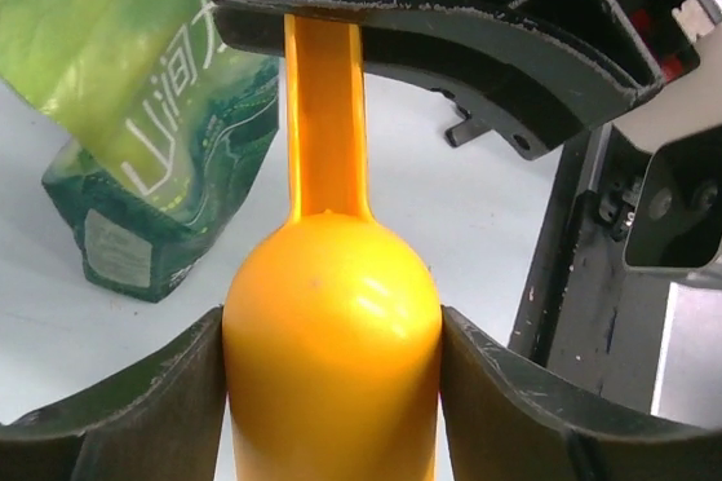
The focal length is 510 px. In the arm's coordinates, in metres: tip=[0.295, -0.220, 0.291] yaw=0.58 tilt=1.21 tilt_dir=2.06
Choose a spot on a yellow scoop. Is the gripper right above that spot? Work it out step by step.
Yellow scoop: at (333, 314)
Spot straight below the gripper: (333, 313)
Gap right in the image ≈ -0.008 m
Gap up in the image ≈ -0.007 m
Image right, in the arm's axes = (cos(yaw), sin(yaw)) = (cos(0.58), sin(0.58)) = (0.836, 0.548)
Image up, in the arm's axes = (-sin(yaw), cos(yaw)) = (-0.548, 0.836)
Move = gap right × image right + gap up × image up = -0.008 × (0.836, 0.548) + (-0.007) × (-0.548, 0.836) = (-0.003, -0.010) m
New position = tip + move = (0.295, -0.220) + (-0.003, -0.010) = (0.292, -0.230) m
Distance to move = √((-0.003)² + (-0.010)²) = 0.010 m
Lined up (within 0.02 m)? 0.010 < 0.02, so yes
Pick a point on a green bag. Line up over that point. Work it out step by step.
Green bag: at (96, 29)
Spot straight below the gripper: (333, 313)
Gap right in the image ≈ -0.093 m
Gap up in the image ≈ 0.125 m
Image right, in the arm's axes = (cos(yaw), sin(yaw)) = (cos(0.58), sin(0.58)) = (0.836, 0.548)
Image up, in the arm's axes = (-sin(yaw), cos(yaw)) = (-0.548, 0.836)
Move = gap right × image right + gap up × image up = -0.093 × (0.836, 0.548) + 0.125 × (-0.548, 0.836) = (-0.146, 0.054) m
New position = tip + move = (0.295, -0.220) + (-0.146, 0.054) = (0.149, -0.166) m
Distance to move = √((-0.146)² + 0.054²) = 0.156 m
Lined up to begin with (within 0.02 m)? 0.156 ≥ 0.02, so no
